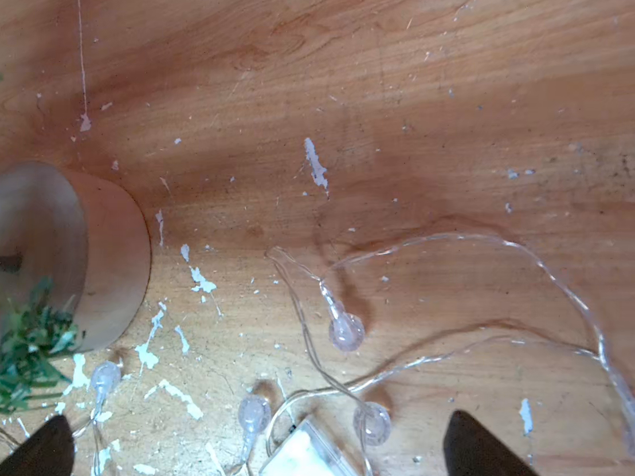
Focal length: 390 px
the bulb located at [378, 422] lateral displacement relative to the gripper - 53 mm right.
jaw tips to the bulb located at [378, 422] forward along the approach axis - 58 mm.
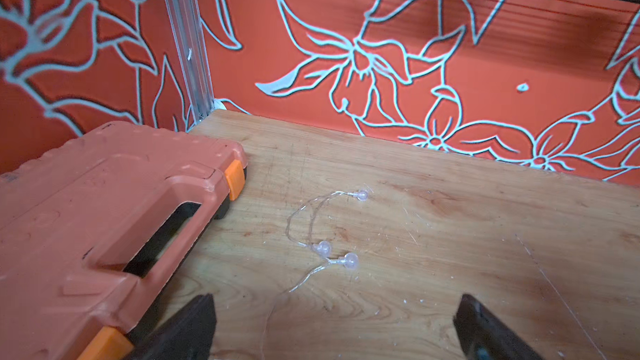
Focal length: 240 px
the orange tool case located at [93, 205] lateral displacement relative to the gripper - 220 mm left.
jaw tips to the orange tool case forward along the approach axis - 115 mm.
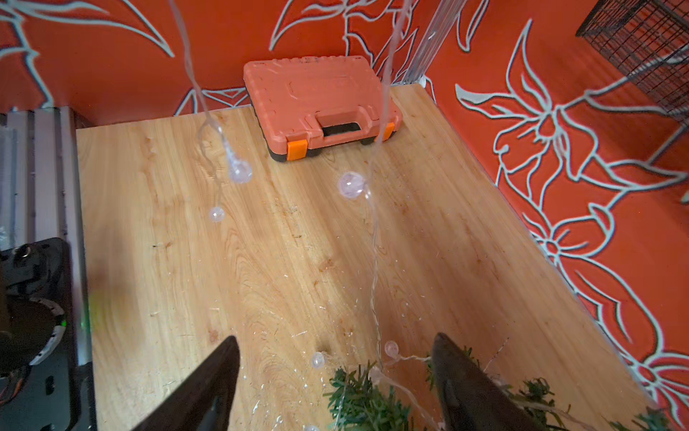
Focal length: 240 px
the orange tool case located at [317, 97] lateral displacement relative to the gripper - 41 mm left.
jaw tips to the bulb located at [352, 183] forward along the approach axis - 360 mm.
